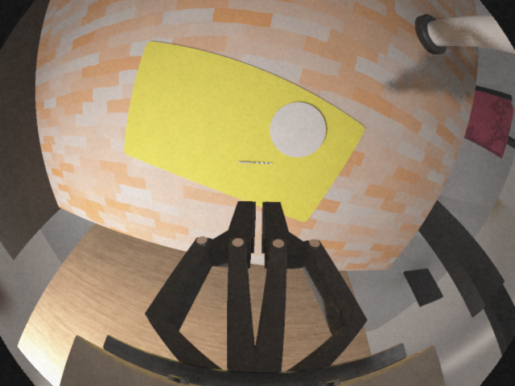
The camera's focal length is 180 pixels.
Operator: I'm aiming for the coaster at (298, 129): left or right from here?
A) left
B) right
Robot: B) right
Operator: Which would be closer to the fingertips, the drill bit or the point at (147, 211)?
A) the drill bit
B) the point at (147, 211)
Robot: A) the drill bit
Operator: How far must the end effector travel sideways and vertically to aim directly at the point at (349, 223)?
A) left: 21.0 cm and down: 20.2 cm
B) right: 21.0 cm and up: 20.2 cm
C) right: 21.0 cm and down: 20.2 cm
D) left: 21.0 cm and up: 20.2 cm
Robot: C) right: 21.0 cm and down: 20.2 cm
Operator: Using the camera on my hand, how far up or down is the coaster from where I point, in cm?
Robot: up: 0.4 cm
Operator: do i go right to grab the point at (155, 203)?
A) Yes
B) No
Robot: B) No
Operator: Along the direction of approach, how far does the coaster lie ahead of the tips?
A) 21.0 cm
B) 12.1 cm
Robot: A) 21.0 cm
